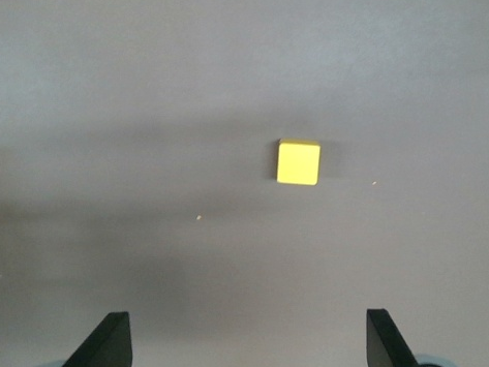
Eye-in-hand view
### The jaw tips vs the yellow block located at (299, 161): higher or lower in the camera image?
lower

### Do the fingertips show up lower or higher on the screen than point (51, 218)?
lower

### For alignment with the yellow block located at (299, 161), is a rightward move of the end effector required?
yes

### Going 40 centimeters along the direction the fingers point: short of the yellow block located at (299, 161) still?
no

